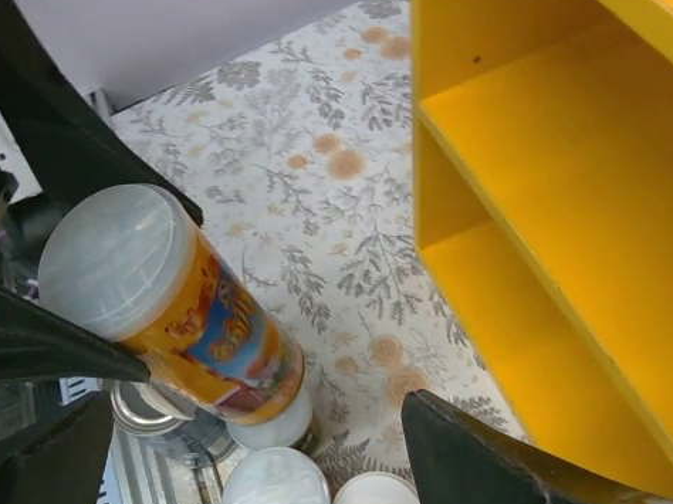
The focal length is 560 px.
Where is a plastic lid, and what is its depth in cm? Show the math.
Position in the image: (118, 256)
Edge pixels: (77, 324), (158, 189)
Size in the image = √((158 - 77)² + (324 - 189)²) = 157 px
Real size ≈ 6.0 cm
Depth = focal length · real size / size in the image = 560 · 6.0 / 157 = 21.4 cm
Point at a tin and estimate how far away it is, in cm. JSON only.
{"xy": [193, 437], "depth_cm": 42.7}
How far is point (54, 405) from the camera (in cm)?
56.3
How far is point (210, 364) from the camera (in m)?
0.23
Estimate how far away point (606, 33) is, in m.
0.35
